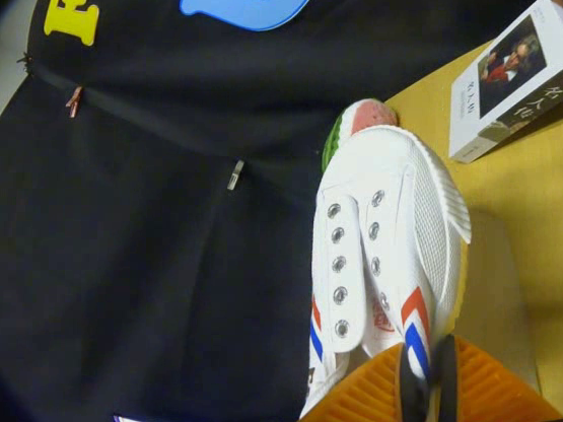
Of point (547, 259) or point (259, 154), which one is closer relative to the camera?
point (547, 259)

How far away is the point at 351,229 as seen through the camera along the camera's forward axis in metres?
0.166

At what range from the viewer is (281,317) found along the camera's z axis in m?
1.078

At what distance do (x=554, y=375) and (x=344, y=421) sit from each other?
317 mm

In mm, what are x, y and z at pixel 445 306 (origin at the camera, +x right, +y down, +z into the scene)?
(65, 47, 121)

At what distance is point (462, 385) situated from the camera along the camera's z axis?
0.084 m

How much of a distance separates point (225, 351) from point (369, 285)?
98.4 cm

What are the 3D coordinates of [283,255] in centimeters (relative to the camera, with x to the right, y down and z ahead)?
(0.2, 17.2, 115.9)

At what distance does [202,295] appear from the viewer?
102.8 centimetres

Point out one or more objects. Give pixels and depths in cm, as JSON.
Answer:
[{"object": "white canvas shoe", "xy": [382, 237], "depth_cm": 14.7}, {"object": "white-covered book", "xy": [517, 79], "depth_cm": 28.9}]

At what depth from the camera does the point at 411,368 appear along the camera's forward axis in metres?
0.107

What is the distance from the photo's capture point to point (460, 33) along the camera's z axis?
56.7cm

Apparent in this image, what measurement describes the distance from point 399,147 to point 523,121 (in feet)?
0.903

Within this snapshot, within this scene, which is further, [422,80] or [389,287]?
[422,80]

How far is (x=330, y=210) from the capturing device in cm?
18.4

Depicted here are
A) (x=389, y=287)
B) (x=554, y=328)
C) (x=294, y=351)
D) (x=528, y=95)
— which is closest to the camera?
(x=389, y=287)

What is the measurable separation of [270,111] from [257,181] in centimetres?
31.6

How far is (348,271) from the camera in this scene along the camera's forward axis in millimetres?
156
